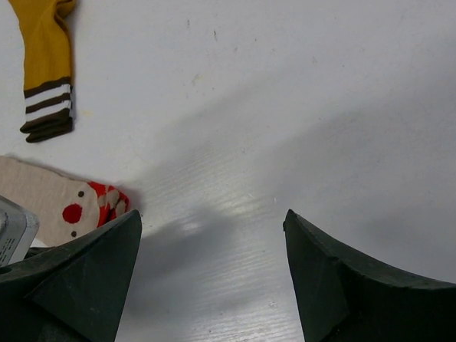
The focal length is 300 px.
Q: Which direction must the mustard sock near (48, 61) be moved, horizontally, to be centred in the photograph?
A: right
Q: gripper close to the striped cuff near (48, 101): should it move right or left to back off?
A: right
